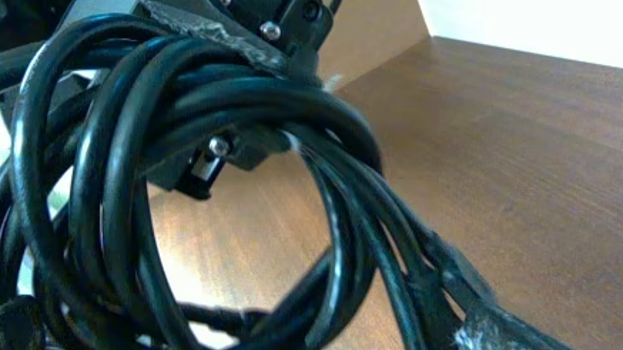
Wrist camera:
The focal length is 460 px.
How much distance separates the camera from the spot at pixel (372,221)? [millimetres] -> About 126 mm.
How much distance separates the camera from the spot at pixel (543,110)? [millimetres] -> About 691 mm.
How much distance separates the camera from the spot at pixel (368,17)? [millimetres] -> About 1025 mm.
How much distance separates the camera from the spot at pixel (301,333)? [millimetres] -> About 126 mm.
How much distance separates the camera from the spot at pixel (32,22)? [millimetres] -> About 140 mm.
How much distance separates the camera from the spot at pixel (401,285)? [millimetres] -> About 122 mm.
